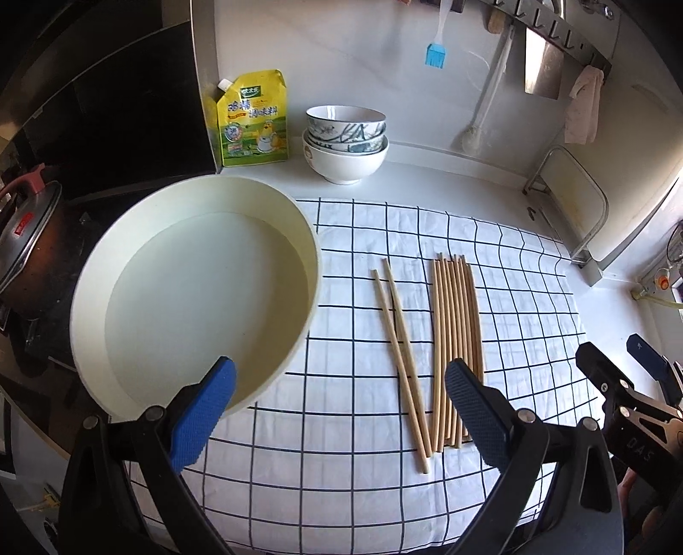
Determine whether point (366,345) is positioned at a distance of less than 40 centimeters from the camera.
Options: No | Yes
Yes
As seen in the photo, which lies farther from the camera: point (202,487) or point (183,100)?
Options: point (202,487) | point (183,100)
point (183,100)
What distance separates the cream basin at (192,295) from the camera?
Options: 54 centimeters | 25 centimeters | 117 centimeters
25 centimeters
